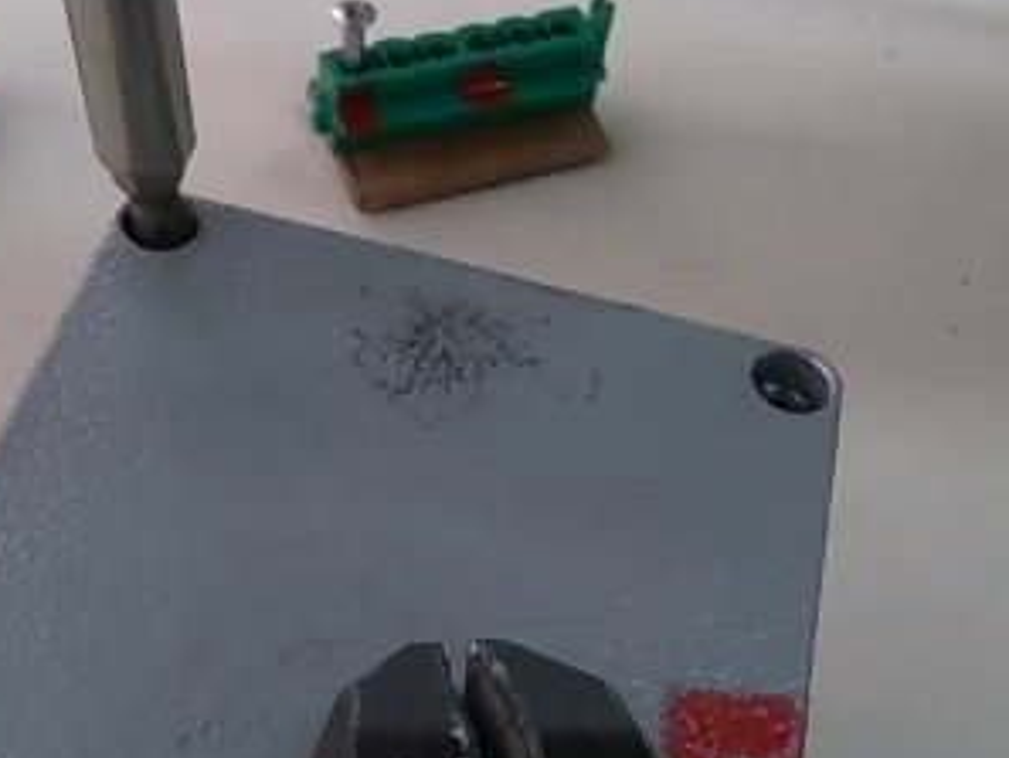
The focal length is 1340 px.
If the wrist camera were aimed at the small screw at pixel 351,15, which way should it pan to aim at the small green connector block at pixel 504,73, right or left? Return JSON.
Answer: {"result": "right"}
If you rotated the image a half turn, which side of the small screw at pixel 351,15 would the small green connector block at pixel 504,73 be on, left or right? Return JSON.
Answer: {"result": "left"}
